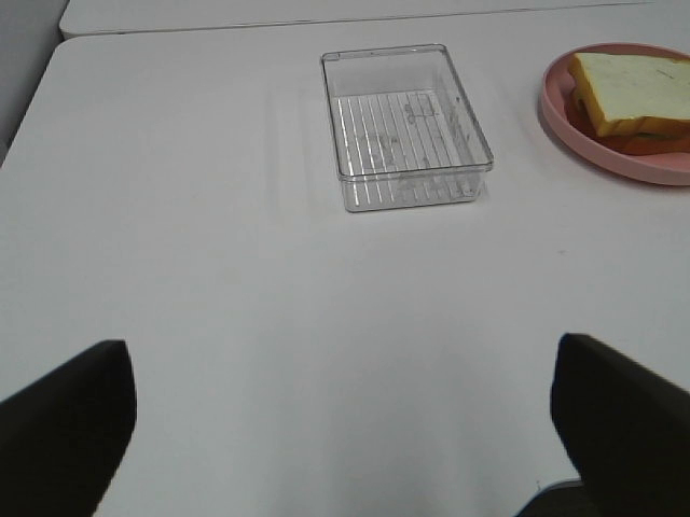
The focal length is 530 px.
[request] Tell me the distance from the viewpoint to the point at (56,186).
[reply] 0.502 m.
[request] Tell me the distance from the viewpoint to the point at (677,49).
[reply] 0.644 m.
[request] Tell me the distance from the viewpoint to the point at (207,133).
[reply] 0.553 m.
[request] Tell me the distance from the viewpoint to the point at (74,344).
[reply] 0.395 m.
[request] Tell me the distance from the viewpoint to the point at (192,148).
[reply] 0.537 m.
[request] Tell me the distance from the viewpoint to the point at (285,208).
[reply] 0.484 m.
